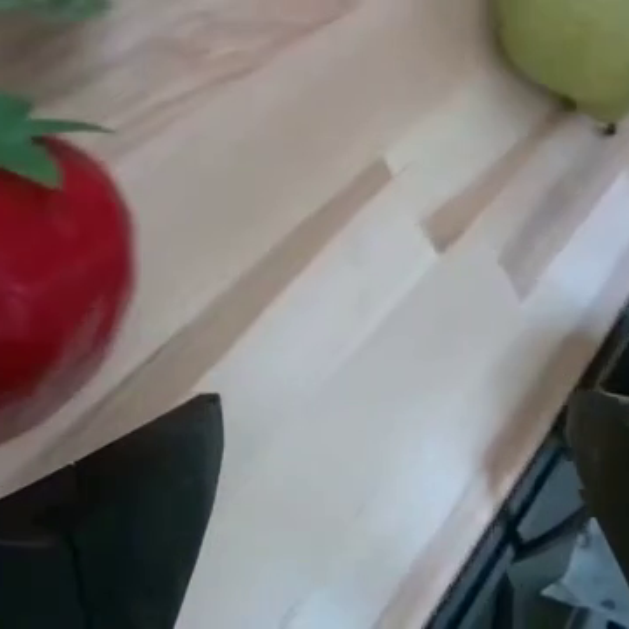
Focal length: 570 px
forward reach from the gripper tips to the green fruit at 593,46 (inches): 6
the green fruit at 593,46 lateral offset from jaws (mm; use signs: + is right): 84
